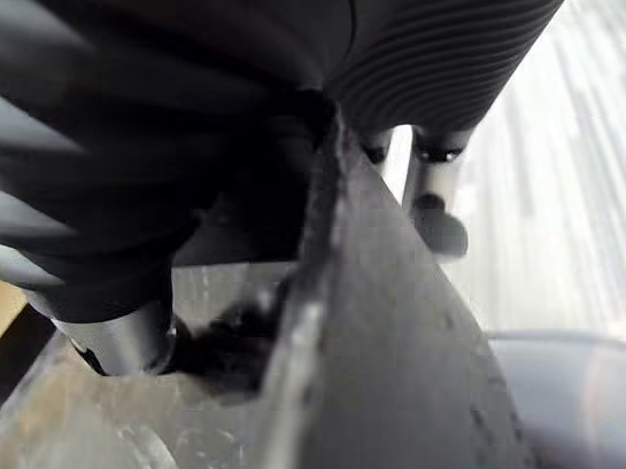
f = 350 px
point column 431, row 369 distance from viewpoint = 75 mm
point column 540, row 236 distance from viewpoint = 618 mm
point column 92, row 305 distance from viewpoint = 64 mm
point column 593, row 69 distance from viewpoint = 768 mm
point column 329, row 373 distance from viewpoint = 71 mm
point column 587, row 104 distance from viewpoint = 724 mm
